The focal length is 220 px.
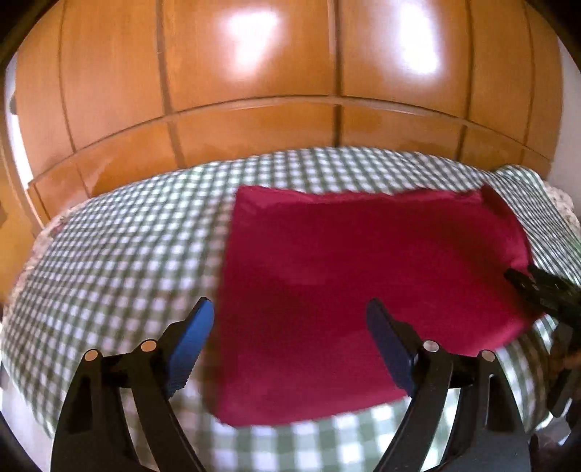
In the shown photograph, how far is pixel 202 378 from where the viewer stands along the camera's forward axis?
0.503ft

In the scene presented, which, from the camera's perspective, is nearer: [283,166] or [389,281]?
[389,281]

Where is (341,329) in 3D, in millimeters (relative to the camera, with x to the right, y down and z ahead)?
(45, 71, 177)

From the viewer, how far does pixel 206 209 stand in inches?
13.72

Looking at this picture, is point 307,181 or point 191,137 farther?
point 191,137

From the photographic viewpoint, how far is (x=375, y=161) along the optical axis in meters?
0.44

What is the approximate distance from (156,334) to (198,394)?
0.08 m

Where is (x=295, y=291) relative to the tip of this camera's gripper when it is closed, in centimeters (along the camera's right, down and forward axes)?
(0.7, 0.9, 8.0)

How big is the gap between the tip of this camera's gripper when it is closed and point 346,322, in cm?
7.9

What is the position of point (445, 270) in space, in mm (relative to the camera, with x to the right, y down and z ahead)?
(181, 29, 213)

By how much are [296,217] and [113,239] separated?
321 mm

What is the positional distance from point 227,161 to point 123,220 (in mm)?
268

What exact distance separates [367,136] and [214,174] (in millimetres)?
370

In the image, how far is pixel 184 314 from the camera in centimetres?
20.4

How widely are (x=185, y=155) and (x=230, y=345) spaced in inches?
19.98

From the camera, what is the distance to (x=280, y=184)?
38.3 centimetres

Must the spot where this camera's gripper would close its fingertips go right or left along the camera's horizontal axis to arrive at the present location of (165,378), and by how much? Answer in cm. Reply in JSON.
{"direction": "left", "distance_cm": 4.2}

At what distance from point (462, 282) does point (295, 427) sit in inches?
8.86

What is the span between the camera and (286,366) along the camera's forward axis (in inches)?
6.08

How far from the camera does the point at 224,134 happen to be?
1.563 feet

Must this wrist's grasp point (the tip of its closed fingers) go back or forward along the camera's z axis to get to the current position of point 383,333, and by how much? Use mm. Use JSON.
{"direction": "back", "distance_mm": 44}

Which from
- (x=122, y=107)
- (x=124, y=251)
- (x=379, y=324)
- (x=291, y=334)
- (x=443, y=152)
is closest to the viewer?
(x=379, y=324)

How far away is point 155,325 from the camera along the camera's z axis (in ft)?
0.64

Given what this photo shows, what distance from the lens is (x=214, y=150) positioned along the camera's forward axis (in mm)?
500

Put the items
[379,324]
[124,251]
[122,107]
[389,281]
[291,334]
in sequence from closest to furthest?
[379,324] < [291,334] < [389,281] < [124,251] < [122,107]

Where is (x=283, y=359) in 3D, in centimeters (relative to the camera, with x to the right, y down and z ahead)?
(-0.4, 8.9, 16.0)

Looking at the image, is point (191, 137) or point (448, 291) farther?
point (191, 137)
